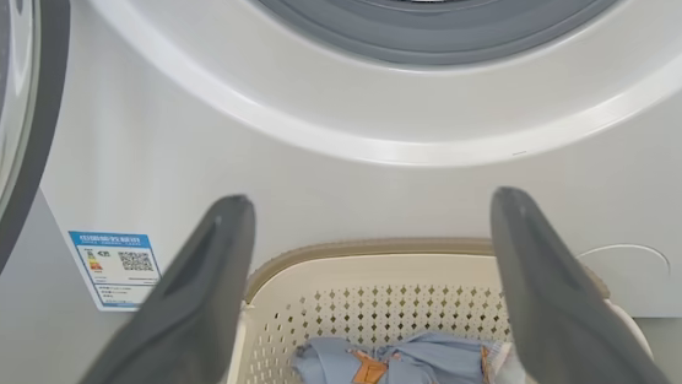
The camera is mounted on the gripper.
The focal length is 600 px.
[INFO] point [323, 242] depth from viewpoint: 50.3 centimeters
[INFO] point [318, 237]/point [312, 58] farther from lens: Point [318, 237]
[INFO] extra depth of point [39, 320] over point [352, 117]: 16.9 centimeters
